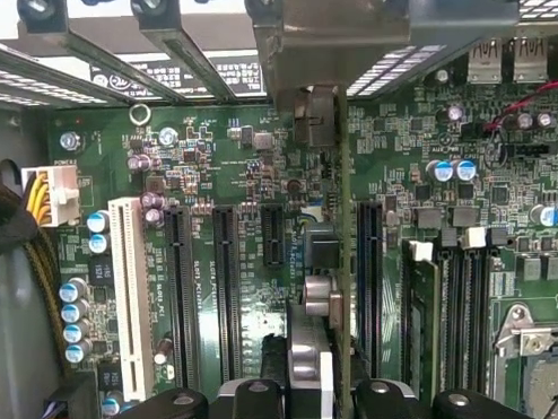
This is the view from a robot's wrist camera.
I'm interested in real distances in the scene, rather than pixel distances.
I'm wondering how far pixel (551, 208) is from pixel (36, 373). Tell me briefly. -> ~22.5 cm
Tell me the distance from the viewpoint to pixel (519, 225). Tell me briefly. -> About 19.1 cm from the camera.
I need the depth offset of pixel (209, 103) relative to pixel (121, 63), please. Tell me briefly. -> I'd say 7.4 cm.
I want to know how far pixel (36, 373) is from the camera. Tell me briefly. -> Looks like 18.5 cm.
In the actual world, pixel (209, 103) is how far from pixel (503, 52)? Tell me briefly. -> About 11.8 cm, straight-line.
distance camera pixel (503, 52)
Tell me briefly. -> Its depth is about 17.2 cm.
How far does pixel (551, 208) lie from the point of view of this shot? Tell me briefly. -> 18.1 cm, roughly.
